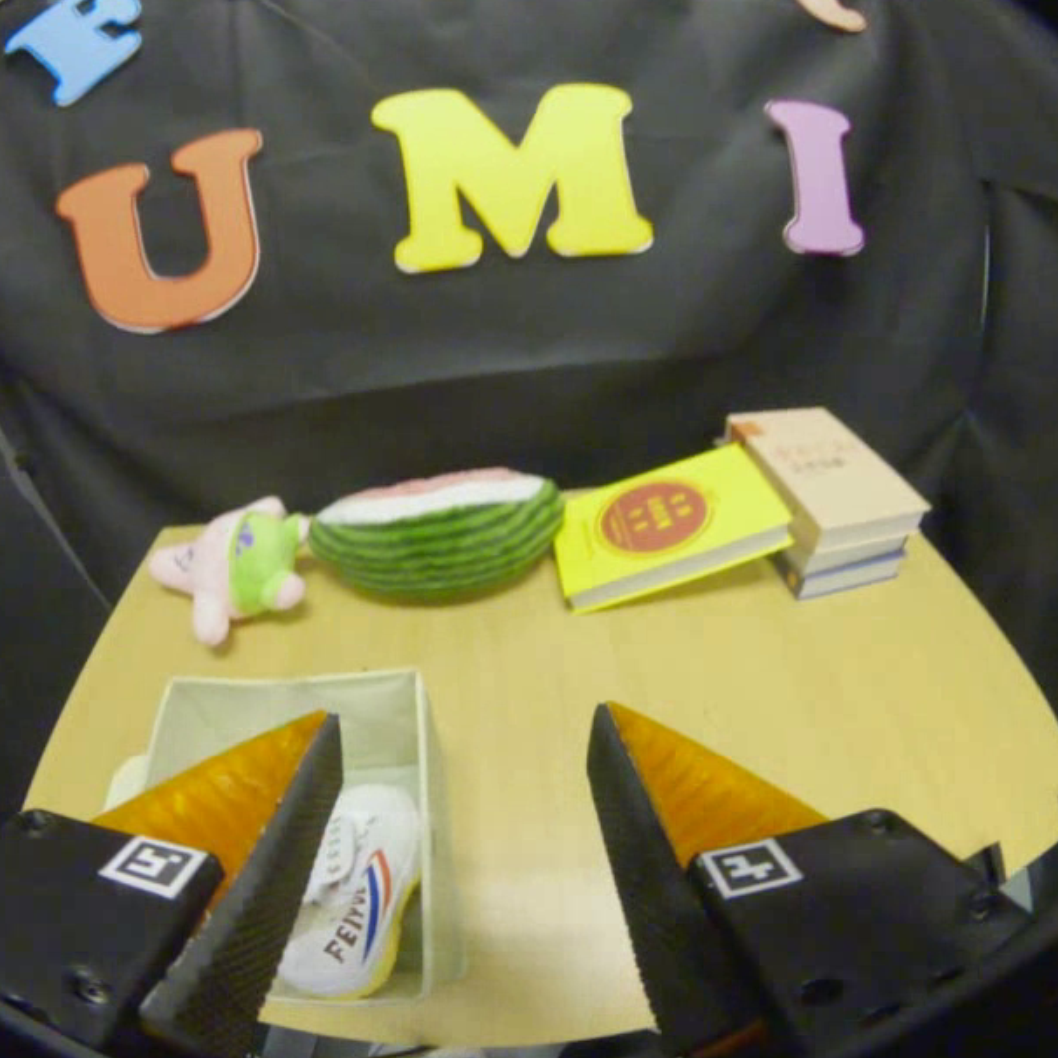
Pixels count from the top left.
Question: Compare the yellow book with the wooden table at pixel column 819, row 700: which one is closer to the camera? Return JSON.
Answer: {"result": "wooden table"}

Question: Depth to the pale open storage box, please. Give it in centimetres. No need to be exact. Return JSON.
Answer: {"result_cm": 37}

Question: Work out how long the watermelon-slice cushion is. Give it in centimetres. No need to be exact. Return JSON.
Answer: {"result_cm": 28}

